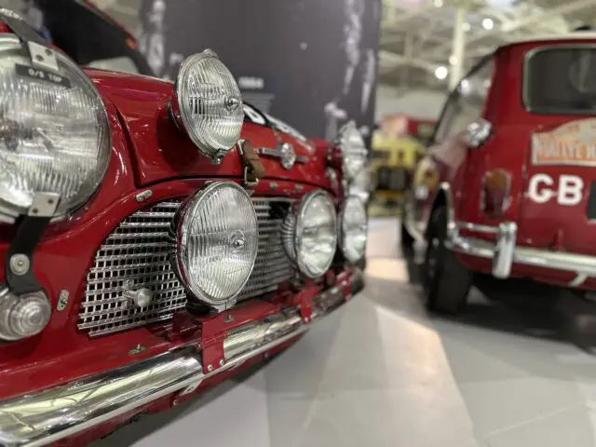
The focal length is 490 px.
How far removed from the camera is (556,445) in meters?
1.53

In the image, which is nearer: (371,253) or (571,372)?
(571,372)

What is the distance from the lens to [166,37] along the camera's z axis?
152 inches

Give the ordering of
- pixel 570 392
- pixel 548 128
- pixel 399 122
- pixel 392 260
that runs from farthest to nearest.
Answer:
pixel 399 122
pixel 392 260
pixel 548 128
pixel 570 392

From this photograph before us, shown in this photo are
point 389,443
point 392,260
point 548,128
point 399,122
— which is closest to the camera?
point 389,443

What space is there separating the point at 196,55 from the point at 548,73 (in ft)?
6.20

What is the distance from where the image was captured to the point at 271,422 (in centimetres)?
157

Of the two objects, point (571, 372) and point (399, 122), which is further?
point (399, 122)

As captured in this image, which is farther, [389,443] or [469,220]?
[469,220]

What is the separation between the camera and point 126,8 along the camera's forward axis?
30.6 ft

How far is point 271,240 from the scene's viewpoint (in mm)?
1698

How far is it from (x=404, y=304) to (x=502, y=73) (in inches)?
54.9

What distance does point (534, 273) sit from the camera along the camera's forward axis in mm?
2211

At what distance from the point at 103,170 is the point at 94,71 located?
46cm

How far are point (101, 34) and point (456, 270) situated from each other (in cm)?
210

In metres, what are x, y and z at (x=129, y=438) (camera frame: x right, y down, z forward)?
(-0.49, 0.63, 1.42)

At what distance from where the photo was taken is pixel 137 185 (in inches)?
43.8

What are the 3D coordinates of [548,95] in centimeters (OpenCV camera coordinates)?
(121, -62, 235)

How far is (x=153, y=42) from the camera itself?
394 centimetres

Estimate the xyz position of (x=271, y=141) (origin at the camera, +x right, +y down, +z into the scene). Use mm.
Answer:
(-88, -274, 1624)

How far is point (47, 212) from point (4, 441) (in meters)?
0.40

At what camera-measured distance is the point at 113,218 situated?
3.49 ft

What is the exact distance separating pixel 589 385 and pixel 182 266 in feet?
5.76
